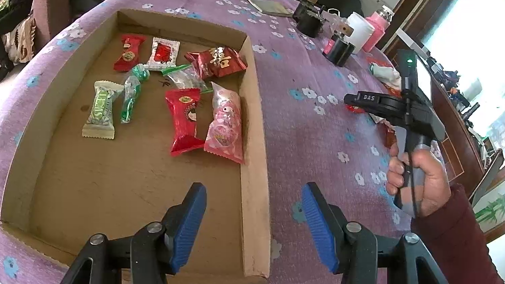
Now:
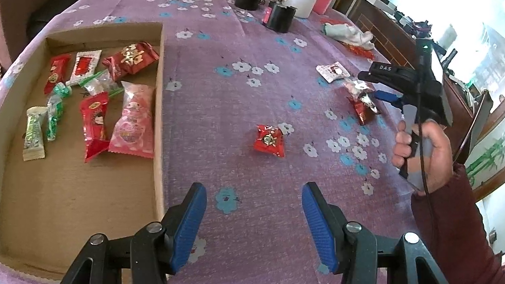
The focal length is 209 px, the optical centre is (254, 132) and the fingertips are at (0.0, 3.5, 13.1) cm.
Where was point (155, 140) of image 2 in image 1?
[250, 149]
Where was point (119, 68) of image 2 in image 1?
[207, 68]
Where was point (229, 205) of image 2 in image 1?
[302, 216]
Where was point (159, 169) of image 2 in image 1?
[264, 178]
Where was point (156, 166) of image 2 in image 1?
[256, 174]
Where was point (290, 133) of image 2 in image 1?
[346, 162]
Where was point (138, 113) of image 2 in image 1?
[233, 119]
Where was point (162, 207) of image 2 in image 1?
[261, 215]
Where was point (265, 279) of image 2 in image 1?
[321, 282]
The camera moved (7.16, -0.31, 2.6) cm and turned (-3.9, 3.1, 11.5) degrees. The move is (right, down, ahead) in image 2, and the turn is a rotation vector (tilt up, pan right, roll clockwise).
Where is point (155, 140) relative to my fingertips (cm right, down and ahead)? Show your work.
Match in image 1: (250, 149)
Lens distortion: too large to triangulate
Depth: about 16.2 cm
Right of the camera: about -8.3 cm
Down from the camera: about 0.7 cm
From the fingertips = (right, down, depth) - fingertips = (-8.3, 0.7, 16.2) - (0.0, 3.5, 13.1) = (-8.3, -2.8, 3.1) cm
Is that point where the fingertips would close? no
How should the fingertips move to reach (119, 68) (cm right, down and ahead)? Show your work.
Match in image 1: (207, 68)
Lens distortion: too large to triangulate
Depth: about 19.4 cm
Right of the camera: about -15.3 cm
Down from the camera: about -7.2 cm
From the fingertips = (right, down, depth) - fingertips = (-15.3, -7.2, 19.4) - (0.0, 3.5, 13.1) = (-15.3, -10.7, 6.3) cm
Is that point where the fingertips would close? no
